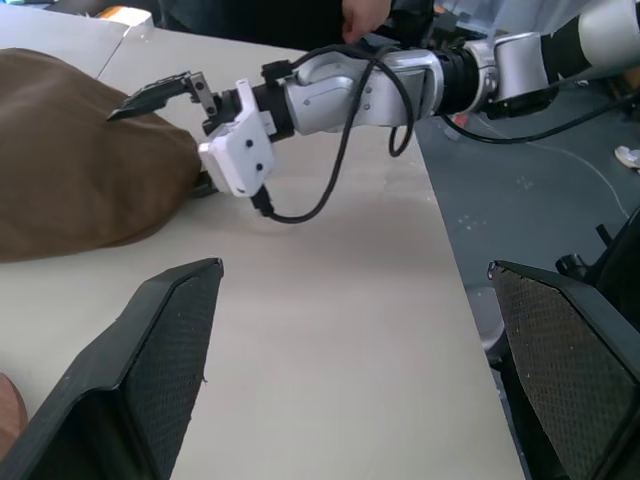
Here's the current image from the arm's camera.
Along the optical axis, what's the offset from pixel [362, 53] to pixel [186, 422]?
-8.5 inches
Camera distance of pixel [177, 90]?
11.9 inches
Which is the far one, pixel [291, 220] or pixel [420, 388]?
pixel [291, 220]
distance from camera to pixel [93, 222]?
12.1 inches
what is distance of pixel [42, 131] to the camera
11.5 inches
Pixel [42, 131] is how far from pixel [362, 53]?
9.7 inches
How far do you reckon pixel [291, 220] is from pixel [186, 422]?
11.1 inches
